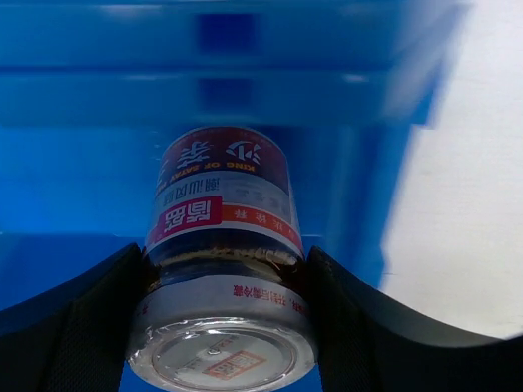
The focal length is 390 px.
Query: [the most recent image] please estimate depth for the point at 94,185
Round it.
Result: approximately 0.22 m
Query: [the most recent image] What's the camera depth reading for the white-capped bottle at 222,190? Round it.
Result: approximately 0.13 m
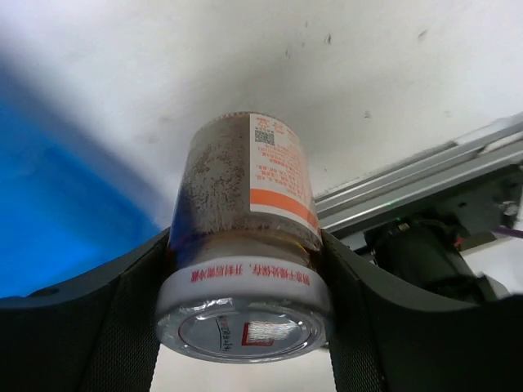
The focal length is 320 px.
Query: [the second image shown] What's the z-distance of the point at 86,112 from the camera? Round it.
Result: approximately 0.18 m
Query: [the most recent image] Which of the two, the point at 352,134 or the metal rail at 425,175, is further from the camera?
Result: the metal rail at 425,175
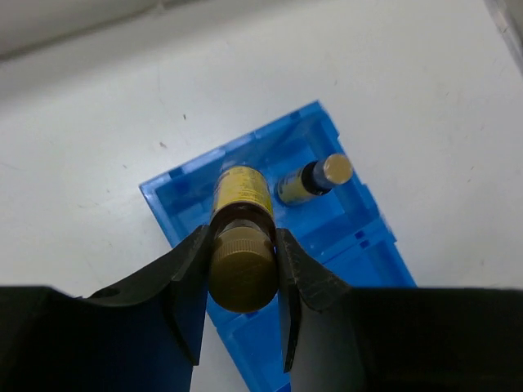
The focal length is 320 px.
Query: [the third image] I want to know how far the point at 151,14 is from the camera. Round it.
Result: approximately 0.43 m
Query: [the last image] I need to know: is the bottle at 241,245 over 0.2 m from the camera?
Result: no
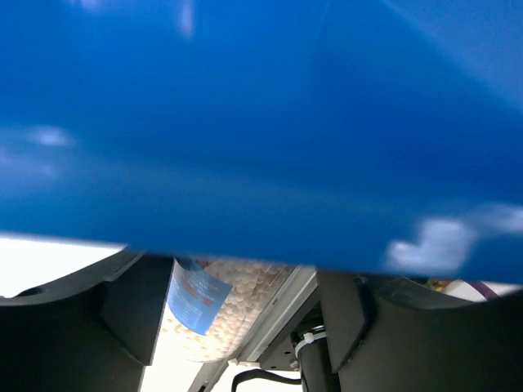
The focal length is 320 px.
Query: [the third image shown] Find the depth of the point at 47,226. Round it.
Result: approximately 0.38 m
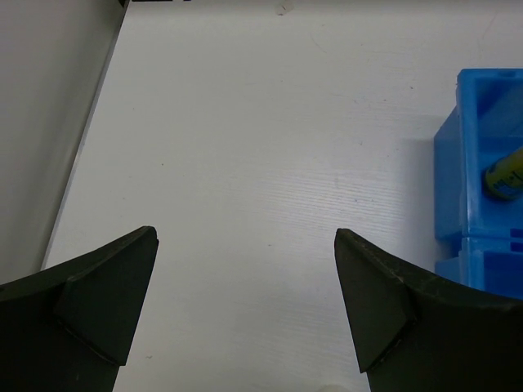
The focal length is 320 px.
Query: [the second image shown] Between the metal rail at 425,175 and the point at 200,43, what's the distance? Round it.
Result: approximately 0.19 m
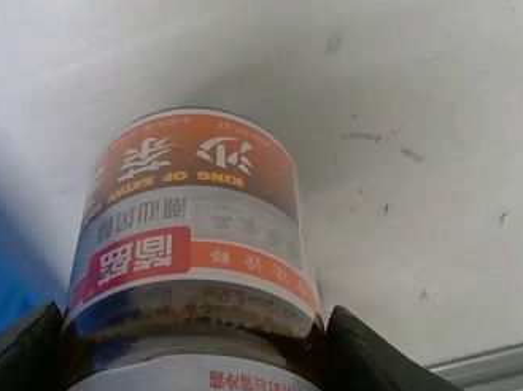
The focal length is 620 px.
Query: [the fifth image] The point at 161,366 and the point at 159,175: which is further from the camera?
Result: the point at 159,175
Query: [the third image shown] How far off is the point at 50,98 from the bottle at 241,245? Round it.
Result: approximately 0.40 m
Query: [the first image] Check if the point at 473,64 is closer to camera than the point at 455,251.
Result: yes
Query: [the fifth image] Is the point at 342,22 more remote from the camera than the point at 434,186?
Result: yes
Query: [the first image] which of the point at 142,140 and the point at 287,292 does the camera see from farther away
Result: the point at 142,140
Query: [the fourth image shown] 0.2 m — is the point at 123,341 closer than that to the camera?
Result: yes
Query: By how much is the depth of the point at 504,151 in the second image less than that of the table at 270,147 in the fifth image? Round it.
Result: 0.18 m
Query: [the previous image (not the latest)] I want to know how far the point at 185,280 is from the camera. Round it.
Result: approximately 0.40 m
